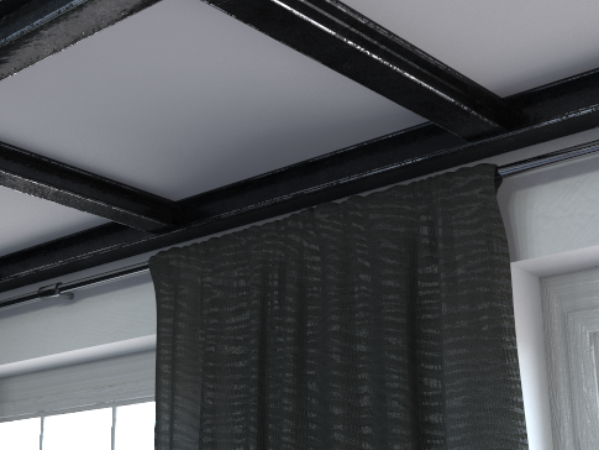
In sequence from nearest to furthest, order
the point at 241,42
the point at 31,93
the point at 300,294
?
1. the point at 241,42
2. the point at 31,93
3. the point at 300,294

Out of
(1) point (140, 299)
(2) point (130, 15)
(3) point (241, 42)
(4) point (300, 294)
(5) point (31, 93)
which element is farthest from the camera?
(1) point (140, 299)

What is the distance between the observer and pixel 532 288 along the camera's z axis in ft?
7.26

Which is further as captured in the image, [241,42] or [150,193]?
[150,193]

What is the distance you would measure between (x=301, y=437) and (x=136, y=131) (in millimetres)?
712

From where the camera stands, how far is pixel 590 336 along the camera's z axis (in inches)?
84.0

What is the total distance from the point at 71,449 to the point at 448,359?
143 centimetres

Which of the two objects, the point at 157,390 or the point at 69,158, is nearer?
the point at 69,158

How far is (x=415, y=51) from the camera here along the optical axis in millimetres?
1926

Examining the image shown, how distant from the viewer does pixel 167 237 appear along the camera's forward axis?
2703 millimetres

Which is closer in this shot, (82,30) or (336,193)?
(82,30)

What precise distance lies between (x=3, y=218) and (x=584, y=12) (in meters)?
1.58

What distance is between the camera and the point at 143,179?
99.6 inches

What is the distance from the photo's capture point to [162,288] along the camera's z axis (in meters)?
2.62

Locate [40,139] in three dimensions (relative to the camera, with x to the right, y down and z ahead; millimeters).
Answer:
(-550, -183, 2283)

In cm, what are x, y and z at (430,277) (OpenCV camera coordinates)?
(25, 10, 216)

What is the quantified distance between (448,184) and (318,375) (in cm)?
47

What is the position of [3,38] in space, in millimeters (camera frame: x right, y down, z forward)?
(-473, -298, 1713)

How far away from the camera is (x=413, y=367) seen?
2111 mm

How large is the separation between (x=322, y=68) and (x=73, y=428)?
5.03 feet

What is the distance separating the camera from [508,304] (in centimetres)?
205

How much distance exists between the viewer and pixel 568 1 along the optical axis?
180cm

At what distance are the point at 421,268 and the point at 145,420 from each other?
106 cm
